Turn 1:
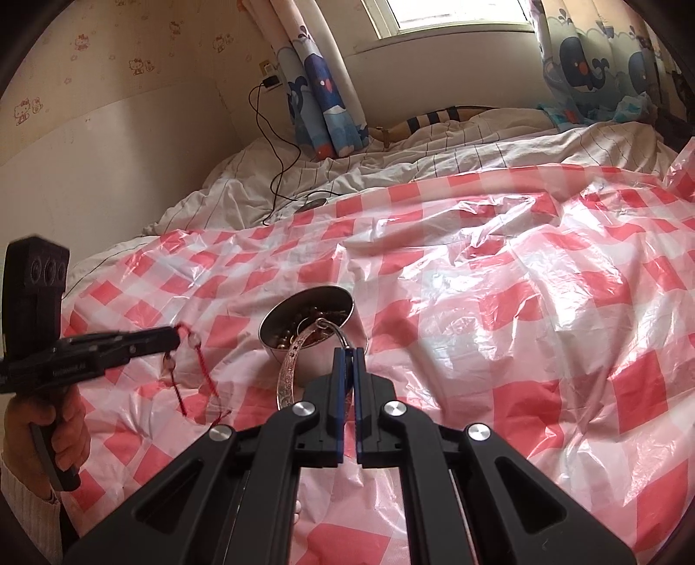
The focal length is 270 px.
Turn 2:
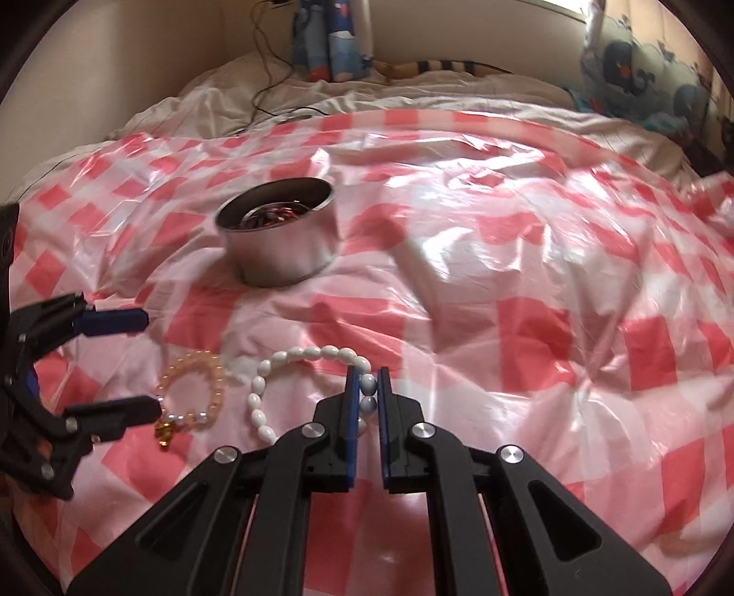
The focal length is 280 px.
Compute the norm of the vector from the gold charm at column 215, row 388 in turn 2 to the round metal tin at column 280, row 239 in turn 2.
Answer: 0.105 metres
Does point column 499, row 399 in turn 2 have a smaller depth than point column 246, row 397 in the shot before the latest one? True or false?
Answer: true
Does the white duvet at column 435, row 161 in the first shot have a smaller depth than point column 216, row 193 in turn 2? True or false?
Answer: false
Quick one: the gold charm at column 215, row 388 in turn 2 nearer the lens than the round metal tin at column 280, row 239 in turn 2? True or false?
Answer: true
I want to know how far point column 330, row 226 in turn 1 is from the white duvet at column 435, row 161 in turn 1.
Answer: 0.334 metres
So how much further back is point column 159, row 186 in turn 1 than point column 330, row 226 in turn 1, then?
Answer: 0.244 metres
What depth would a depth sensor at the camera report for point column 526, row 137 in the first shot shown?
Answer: 0.540 metres
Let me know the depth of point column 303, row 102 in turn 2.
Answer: 0.587 metres
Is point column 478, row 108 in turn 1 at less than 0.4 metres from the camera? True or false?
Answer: false
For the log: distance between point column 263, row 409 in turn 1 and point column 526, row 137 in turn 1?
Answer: 0.863 metres
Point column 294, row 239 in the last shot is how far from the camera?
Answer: 0.184 metres
